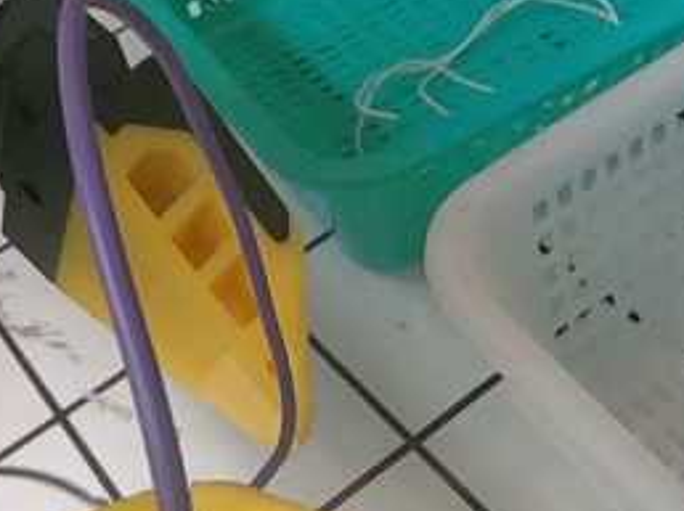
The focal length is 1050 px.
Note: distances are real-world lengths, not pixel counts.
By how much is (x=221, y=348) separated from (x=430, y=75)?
0.359 metres

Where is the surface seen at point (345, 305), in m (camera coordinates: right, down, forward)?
(0.001, 0.020, 0.446)

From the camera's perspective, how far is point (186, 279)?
0.570ft

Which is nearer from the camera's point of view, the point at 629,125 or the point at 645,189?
the point at 629,125

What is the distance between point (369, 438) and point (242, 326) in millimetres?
233

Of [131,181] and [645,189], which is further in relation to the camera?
[645,189]

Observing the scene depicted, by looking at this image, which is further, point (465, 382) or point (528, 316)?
point (465, 382)

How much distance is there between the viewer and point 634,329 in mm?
416

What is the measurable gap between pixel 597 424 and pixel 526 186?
8.5 cm

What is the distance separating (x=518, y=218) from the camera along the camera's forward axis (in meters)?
0.345

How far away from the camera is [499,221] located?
13.35 inches

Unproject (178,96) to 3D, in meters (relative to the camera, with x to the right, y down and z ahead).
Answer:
(-0.027, -0.027, 0.172)

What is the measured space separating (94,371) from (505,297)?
0.179 m

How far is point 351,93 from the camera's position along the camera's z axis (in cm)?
52.1

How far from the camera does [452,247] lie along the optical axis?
325mm

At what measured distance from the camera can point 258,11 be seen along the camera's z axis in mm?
563

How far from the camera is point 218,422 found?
0.416m
